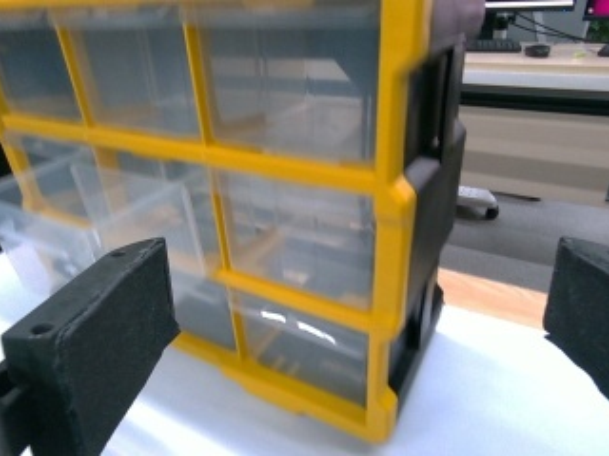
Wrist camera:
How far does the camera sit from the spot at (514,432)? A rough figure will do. ~30 cm
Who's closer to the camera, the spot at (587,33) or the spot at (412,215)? the spot at (412,215)
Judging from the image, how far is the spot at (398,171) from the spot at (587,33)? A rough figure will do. ~180 cm
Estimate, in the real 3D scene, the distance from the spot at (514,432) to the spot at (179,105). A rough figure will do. ~34 cm
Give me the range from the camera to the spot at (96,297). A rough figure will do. ~7 cm
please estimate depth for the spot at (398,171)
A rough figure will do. ~21 cm
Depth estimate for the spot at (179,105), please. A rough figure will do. ~27 cm
